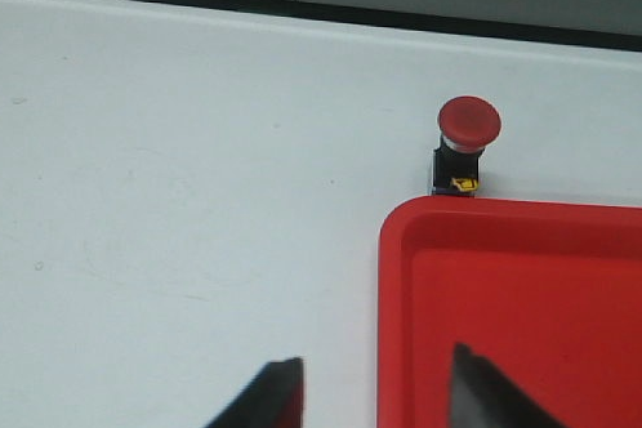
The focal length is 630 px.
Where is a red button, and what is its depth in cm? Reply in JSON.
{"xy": [469, 120], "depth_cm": 38.2}
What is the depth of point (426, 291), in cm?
40.1
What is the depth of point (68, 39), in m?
0.485
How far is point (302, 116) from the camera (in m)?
0.470
